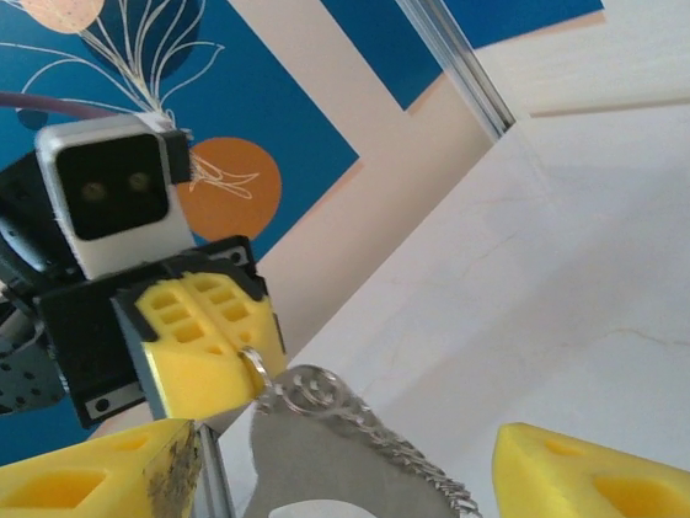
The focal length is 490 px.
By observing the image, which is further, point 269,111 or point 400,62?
point 400,62

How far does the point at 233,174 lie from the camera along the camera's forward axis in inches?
28.51

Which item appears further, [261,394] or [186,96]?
[186,96]

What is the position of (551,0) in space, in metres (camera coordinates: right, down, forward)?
(0.257, -0.321, 0.606)

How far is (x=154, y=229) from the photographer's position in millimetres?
217

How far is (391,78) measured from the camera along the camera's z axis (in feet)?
2.577

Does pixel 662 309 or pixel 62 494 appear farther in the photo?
pixel 662 309

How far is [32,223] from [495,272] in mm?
467

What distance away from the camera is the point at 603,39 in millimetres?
594

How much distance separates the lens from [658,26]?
530mm

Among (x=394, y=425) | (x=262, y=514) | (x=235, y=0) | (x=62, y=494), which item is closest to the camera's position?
(x=62, y=494)

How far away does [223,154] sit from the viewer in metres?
0.714

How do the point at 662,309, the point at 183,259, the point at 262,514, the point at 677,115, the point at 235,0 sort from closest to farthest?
the point at 262,514
the point at 183,259
the point at 662,309
the point at 677,115
the point at 235,0

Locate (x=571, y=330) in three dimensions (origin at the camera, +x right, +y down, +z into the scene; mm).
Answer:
(206, 65, 439)

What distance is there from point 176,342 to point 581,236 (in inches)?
18.45

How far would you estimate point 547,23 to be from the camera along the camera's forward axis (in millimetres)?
639

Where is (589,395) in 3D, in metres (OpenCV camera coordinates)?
(0.195, 0.109, 0.383)

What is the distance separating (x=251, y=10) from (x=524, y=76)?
0.420 metres

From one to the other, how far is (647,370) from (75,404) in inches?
15.13

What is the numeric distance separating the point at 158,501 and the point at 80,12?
721 mm

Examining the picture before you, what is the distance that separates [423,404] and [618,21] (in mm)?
487

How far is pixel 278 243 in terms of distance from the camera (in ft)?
2.522

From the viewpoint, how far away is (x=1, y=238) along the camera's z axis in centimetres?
25.2
